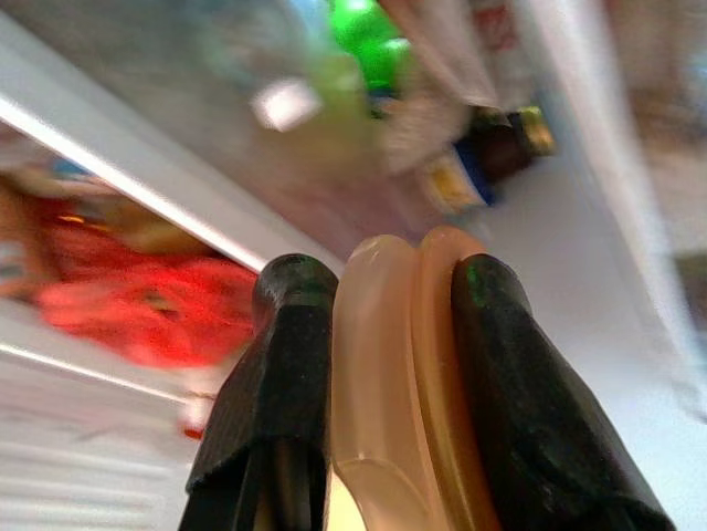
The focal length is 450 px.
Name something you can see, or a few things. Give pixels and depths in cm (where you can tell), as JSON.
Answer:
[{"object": "white wall", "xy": [619, 278]}, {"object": "yellow label", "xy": [450, 183]}, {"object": "flat container", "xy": [369, 387], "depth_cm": 7.0}, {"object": "red packet", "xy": [122, 287], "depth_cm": 29.3}, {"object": "orange lid", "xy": [446, 365], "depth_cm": 7.3}]

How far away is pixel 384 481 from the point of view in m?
0.063

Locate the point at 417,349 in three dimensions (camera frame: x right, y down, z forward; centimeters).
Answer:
(1.0, 1.4, 7.5)

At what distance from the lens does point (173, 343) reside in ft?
1.022

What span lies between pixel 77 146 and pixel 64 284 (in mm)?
166

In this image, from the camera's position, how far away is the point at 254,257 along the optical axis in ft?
0.749

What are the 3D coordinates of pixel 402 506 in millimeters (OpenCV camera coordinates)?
(6, 34, 63)

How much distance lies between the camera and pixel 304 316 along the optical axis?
0.243 feet

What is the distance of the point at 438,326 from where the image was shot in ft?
0.260

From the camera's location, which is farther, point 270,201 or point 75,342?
point 75,342

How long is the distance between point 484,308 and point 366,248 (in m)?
0.035

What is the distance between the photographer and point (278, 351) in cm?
6.5

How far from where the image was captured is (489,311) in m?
0.074

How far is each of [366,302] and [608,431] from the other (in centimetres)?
4.3

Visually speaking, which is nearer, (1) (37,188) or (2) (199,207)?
(2) (199,207)

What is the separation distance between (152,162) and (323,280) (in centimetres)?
14.3

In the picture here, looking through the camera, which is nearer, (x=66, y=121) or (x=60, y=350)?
(x=66, y=121)

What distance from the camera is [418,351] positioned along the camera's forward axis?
0.075m
